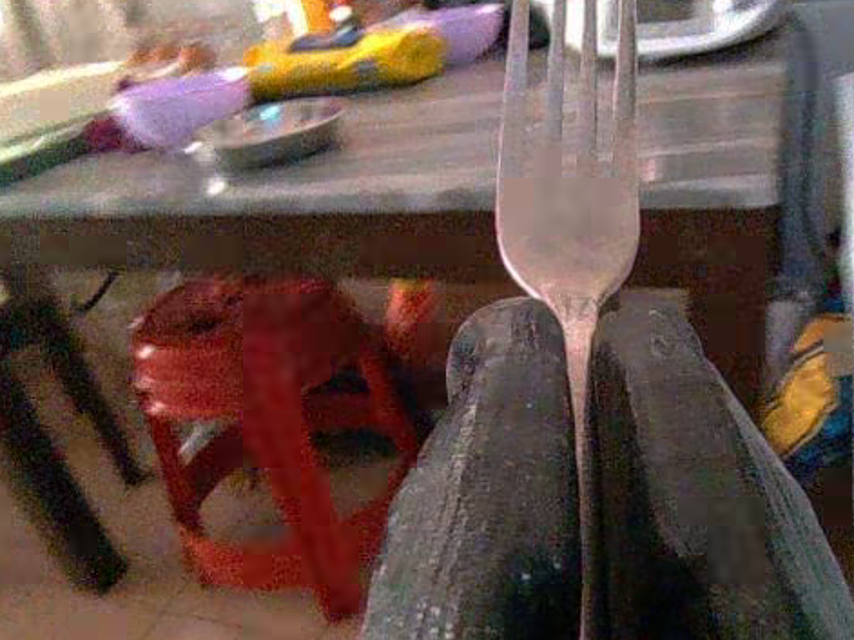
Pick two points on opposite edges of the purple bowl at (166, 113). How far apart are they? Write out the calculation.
Real size ≈ 13.4 cm
Edges: (118, 122), (249, 100)
Apparent size = √((249 - 118)² + (122 - 100)²) = 133 px
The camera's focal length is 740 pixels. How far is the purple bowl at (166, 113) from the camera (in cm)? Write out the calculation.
Distance = focal length × real size / apparent size = 740 × 13.4 / 133 = 74.6 cm
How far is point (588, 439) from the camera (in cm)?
8.6
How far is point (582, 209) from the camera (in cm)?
11.9
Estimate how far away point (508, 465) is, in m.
0.06
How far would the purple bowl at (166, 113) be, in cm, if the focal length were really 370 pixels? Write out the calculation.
Distance = focal length × real size / apparent size = 370 × 13.4 / 133 = 37.3 cm
